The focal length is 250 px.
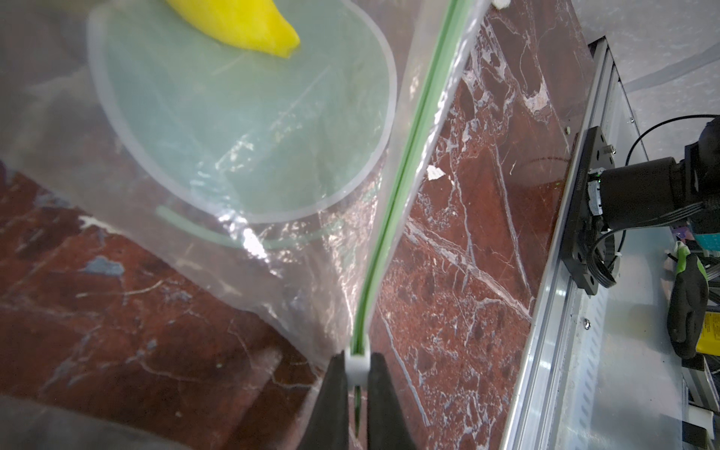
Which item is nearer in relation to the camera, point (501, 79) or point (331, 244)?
point (331, 244)

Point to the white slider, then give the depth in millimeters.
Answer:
(357, 366), 84 millimeters

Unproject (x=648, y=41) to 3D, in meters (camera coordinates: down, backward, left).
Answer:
(-0.270, -0.397, -0.457)

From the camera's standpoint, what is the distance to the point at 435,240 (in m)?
0.156

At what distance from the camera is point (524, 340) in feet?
0.653

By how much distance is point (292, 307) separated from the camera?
0.105 m

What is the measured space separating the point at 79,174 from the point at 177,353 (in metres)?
0.060

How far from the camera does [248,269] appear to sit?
98mm

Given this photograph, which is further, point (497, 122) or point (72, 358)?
point (497, 122)

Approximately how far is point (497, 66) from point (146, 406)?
0.296 m

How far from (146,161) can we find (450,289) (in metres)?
0.160

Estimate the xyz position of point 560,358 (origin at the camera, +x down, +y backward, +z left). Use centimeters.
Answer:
(11.3, -22.5, -18.1)

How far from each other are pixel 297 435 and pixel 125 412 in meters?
0.059

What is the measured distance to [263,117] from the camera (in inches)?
4.15

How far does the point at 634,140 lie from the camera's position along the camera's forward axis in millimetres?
444

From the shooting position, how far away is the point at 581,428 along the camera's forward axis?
0.758 feet

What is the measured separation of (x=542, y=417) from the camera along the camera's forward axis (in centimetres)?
20.0

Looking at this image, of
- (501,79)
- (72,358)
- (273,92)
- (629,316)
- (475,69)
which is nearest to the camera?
(72,358)
